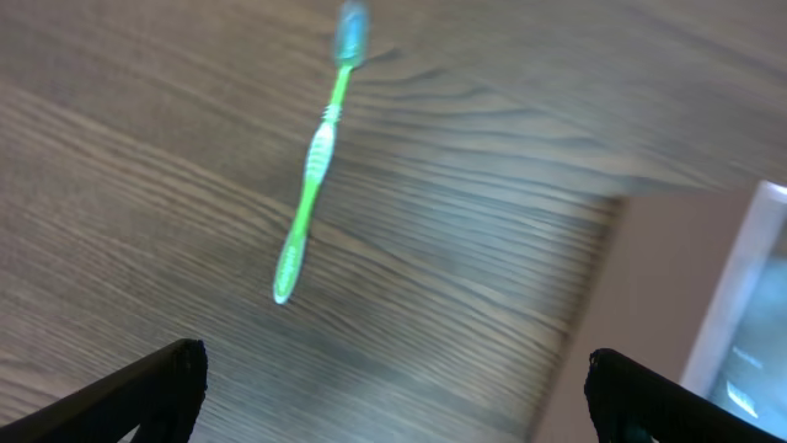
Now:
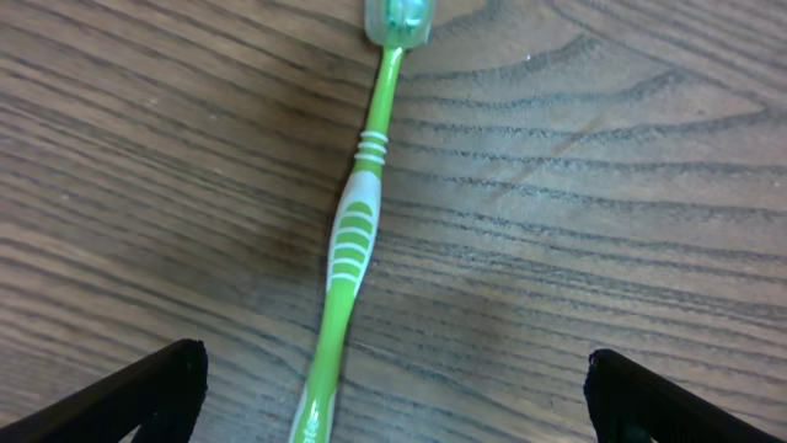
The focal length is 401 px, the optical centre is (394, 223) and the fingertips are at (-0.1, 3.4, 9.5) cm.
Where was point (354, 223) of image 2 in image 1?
[319, 145]
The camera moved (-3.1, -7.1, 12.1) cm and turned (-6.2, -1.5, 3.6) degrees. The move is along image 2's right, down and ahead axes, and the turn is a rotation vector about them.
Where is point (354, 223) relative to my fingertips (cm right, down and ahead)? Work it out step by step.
Match in image 1: (319, 145)
Lens distortion: small
Without the rotation = (319, 145) rotated by (6.2, 1.5, -3.6) degrees = (322, 104)
Parallax in y = 104 - 223 = -119 px
Pixels from centre = 104 - 223 = -119 px
Depth = (focal length · move down - pixels from centre · move ahead) / parallax = (401 · (-7.1) - (-119) · 12.1) / (-119) = (-2847.1 - (-1439.9)) / (-119) = -1407.2 / (-119) = 11.8 cm
Right of the camera = (x - centre x) · depth / focal length = (354 - 394) · 11.8 / 401 = -1.2 cm
Down from the camera = (y - centre y) · depth / focal length = (223 - 223) · 11.8 / 401 = 0.0 cm
From the fingertips = (right, down, depth) - fingertips = (-1.2, 0.0, 11.8) - (-0.1, 3.4, 9.5) = (-1.1, -3.4, 2.3) cm
If I closed now, would that point be between the fingertips? no
